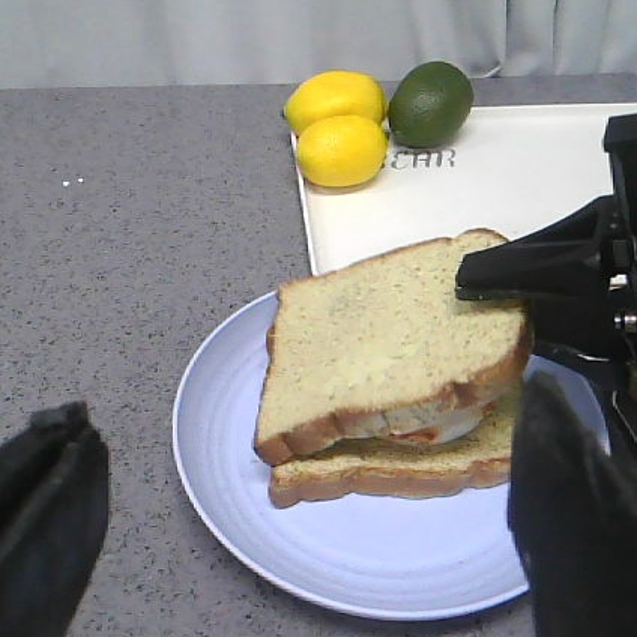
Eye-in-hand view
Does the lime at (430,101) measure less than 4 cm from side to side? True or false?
false
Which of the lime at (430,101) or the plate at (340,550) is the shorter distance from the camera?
plate
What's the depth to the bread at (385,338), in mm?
366
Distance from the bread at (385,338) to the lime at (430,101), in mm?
314
